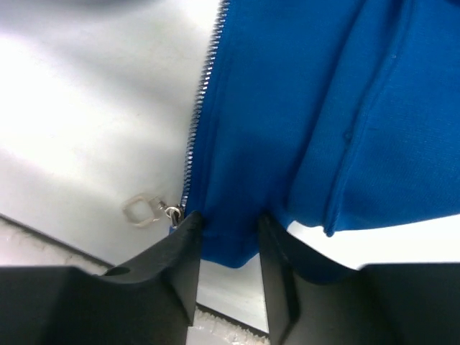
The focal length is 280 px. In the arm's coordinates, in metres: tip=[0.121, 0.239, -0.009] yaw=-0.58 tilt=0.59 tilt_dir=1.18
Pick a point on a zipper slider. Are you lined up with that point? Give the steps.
Zipper slider: pixel (142, 210)
Where the gripper would land: (229, 218)
Gap right in the image ~ -0.050 m
Gap up in the image ~ 0.000 m
Image right, in the arm's axes = (cos(yaw), sin(yaw)) = (cos(-0.58), sin(-0.58)) = (0.836, -0.548)
Image up, in the arm's axes = (-sin(yaw), cos(yaw)) = (0.548, 0.836)
Move = gap right * image right + gap up * image up = -0.050 * (0.836, -0.548) + 0.000 * (0.548, 0.836) = (-0.042, 0.027) m
Goal = tip + move = (0.121, 0.239) + (-0.042, 0.027) = (0.079, 0.266) m
Distance to move = sqrt((-0.042)**2 + 0.027**2) = 0.050 m
Lined up (within 0.02 m)? 0.050 >= 0.02, so no
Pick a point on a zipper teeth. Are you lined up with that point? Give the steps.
Zipper teeth: pixel (223, 10)
Where the gripper would land: (229, 218)
Gap right in the image ~ -0.002 m
Gap up in the image ~ 0.100 m
Image right, in the arm's axes = (cos(yaw), sin(yaw)) = (cos(-0.58), sin(-0.58)) = (0.836, -0.548)
Image up, in the arm's axes = (-sin(yaw), cos(yaw)) = (0.548, 0.836)
Move = gap right * image right + gap up * image up = -0.002 * (0.836, -0.548) + 0.100 * (0.548, 0.836) = (0.053, 0.085) m
Goal = tip + move = (0.121, 0.239) + (0.053, 0.085) = (0.174, 0.324) m
Distance to move = sqrt(0.053**2 + 0.085**2) = 0.100 m
Lined up (within 0.02 m)? 0.100 >= 0.02, so no
